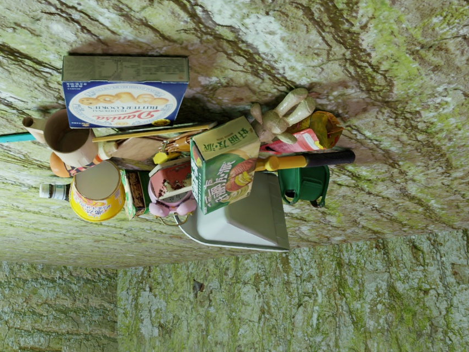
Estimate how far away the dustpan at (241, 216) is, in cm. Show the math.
Edges: (178, 226), (286, 226)
Actual size ≈ 27.1 cm
Apparent size = 286 − 178 = 108 px
Focal length ≈ 510 px
Distance = focal length × actual size ÷ apparent size = 510 × 27.1 ÷ 108 = 128.0 cm
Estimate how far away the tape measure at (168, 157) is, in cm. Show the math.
Edges: (153, 161), (182, 152)
Actual size ≈ 6.6 cm
Apparent size = √((182 − 153)² + (161 − 152)²) = 30 px
Distance = focal length × actual size ÷ apparent size = 510 × 6.6 ÷ 30 = 112.2 cm
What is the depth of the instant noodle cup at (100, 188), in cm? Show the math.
Edges: (101, 162), (101, 222)
Actual size ≈ 14.0 cm
Apparent size = 222 − 162 = 60 px
Distance = focal length × actual size ÷ apparent size = 510 × 14.0 ÷ 60 = 119.0 cm
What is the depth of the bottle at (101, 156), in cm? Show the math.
Edges: (49, 164), (116, 149)
Actual size ≈ 14.4 cm
Apparent size = √((116 − 49)² + (164 − 149)²) = 69 px
Distance = focal length × actual size ÷ apparent size = 510 × 14.4 ÷ 69 = 106.4 cm
